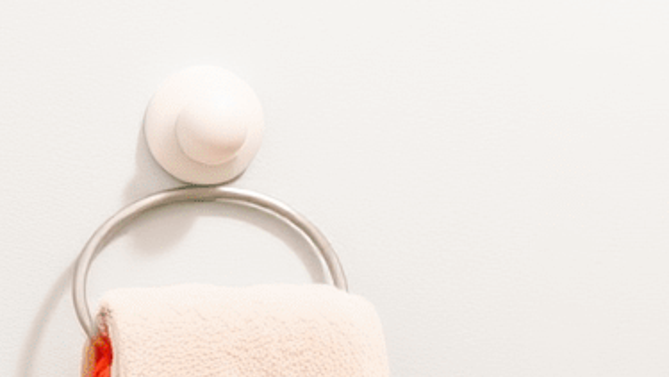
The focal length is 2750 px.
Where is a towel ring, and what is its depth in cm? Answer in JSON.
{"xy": [202, 201], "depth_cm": 175.9}
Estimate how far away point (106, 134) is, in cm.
173.8
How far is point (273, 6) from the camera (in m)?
1.78
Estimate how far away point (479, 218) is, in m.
1.84
